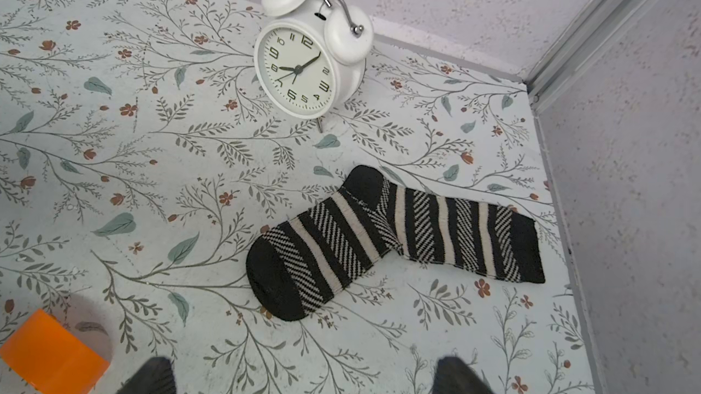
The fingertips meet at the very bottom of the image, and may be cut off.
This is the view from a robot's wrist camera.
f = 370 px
distance from fingertips to the white alarm clock:
0.291 metres
distance from fingertips to the orange block:
0.227 metres
distance from fingertips to the striped sock at x=316, y=251:
0.246 metres
